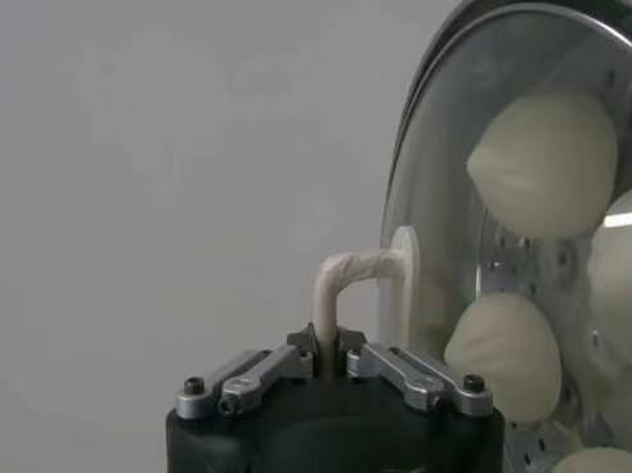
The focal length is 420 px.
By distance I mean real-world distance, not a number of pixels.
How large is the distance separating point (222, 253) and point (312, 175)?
147 millimetres

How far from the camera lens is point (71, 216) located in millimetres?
487

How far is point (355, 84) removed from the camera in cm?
55.4

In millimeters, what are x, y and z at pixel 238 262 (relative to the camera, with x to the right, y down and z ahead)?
(-93, 32, 504)

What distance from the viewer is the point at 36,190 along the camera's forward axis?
0.484 metres

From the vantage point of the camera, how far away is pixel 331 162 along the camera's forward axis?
53.4 centimetres

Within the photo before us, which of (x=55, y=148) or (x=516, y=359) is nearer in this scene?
(x=516, y=359)

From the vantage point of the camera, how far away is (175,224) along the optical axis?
1.648 ft

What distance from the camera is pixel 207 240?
0.504 metres

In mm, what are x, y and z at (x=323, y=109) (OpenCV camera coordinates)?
(9, -162, 545)

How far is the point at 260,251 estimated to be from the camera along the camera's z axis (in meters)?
0.509

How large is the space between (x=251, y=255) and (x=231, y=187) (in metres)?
0.088

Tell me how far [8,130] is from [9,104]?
0.033 m

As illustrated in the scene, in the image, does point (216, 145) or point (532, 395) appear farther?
point (216, 145)

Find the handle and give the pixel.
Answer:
[350, 269]

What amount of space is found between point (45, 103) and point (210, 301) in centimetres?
31.8

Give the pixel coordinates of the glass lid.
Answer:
(433, 243)

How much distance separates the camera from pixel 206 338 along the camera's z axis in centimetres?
48.6
